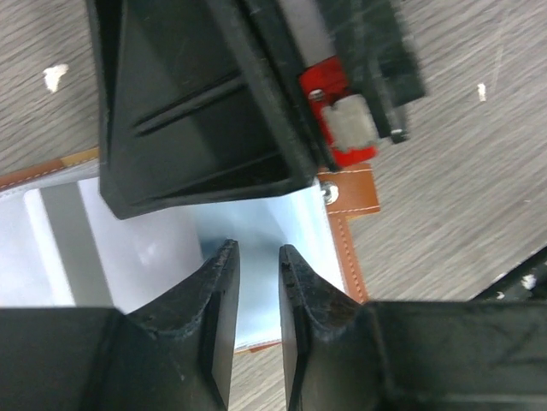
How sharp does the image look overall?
Somewhat soft and blurry.
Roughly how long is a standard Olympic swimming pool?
50 metres.
Is the point seen at x=277, y=236 farther from the camera than the spot at pixel x=534, y=298?
No
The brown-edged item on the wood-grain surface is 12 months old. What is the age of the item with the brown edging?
The brown-edged item is 12 months old.
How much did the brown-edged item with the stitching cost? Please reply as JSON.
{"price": null, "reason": "The cost can't be told from the photo."}
what is distance of the spot at pixel x=475, y=118 to the camera
Tell me briefly.
Looks like 179 mm.
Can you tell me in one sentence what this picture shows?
Two dark gripper fingers reach over a pale, plastic-looking item with brown stitched edging on a grey wood-grain surface, with a black mechanical part with a red piece above it.
Straight-line distance, the point seen at x=277, y=236 to the spot at pixel x=440, y=121? Tell me briefly.
Around 96 mm.
